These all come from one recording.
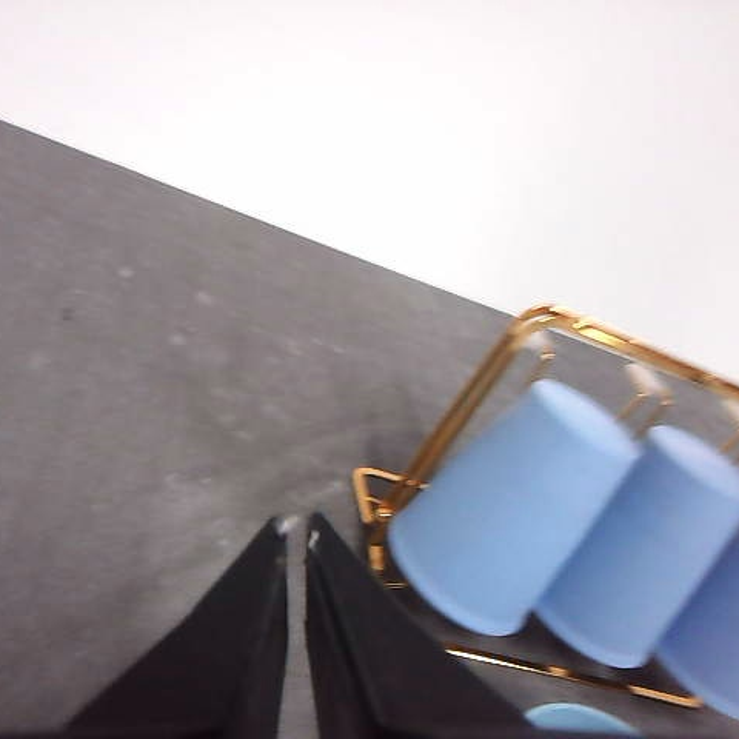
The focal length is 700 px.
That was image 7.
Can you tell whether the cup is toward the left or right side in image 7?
right
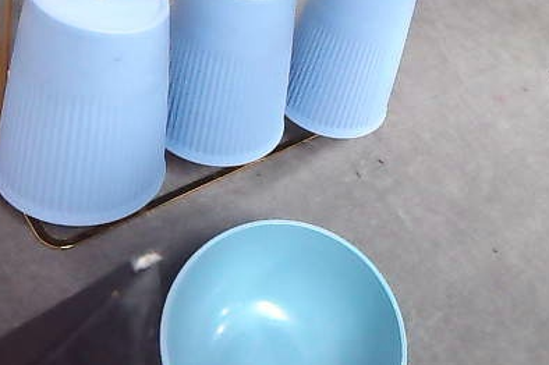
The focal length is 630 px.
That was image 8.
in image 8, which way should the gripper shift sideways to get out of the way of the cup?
right
